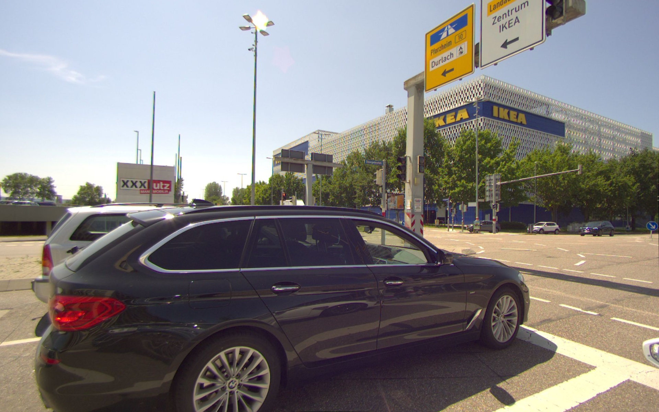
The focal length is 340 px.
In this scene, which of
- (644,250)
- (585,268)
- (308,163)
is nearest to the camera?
(585,268)

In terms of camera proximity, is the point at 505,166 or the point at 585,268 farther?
the point at 505,166

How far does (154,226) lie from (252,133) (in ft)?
71.9

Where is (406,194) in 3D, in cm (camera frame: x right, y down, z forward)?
(251, -44, 1144)

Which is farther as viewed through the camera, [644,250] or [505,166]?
[505,166]

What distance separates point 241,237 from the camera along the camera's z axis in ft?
7.91

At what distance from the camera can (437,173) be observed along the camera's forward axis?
58.1m

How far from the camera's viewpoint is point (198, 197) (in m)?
2.85

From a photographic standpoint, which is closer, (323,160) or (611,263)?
(611,263)

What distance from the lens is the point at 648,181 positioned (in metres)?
66.1

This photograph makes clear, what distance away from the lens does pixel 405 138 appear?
11.5 metres

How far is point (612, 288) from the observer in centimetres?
650

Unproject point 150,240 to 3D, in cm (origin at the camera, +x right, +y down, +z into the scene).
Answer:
(-114, 19, 212)

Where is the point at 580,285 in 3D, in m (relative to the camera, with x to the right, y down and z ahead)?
(4.95, 1.48, 6.74)

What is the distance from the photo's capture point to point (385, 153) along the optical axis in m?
78.2

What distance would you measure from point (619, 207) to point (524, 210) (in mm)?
16698

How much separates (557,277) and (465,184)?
4492 centimetres

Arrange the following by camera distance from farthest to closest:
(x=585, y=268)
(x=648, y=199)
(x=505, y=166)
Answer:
(x=648, y=199) → (x=505, y=166) → (x=585, y=268)

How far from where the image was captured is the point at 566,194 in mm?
54526

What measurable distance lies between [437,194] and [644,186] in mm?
44326

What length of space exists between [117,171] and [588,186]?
67.5m

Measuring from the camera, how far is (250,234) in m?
2.42

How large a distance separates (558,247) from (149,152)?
29223mm
